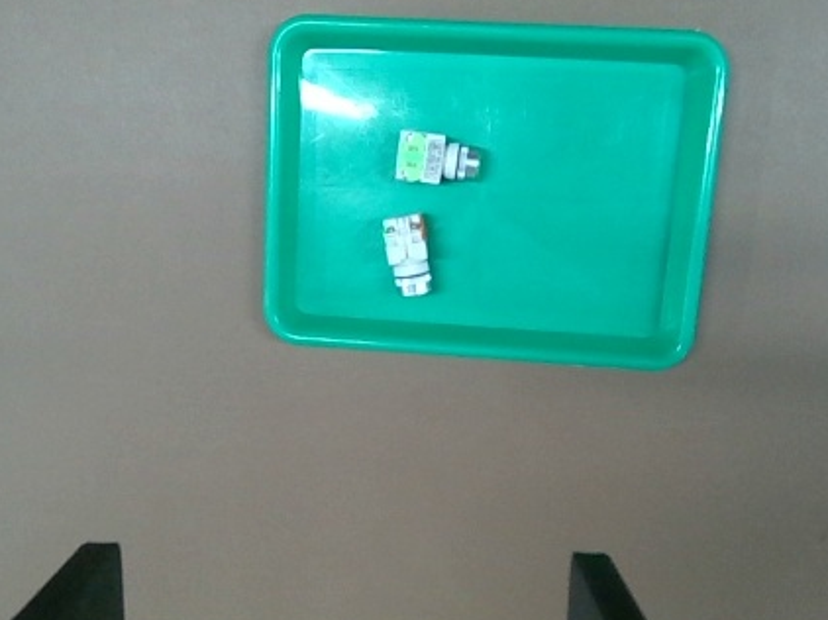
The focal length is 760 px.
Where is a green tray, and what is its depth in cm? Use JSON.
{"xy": [569, 252], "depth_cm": 60.6}
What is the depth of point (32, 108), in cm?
61.8
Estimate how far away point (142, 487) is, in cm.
67.9
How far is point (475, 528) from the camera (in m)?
0.661
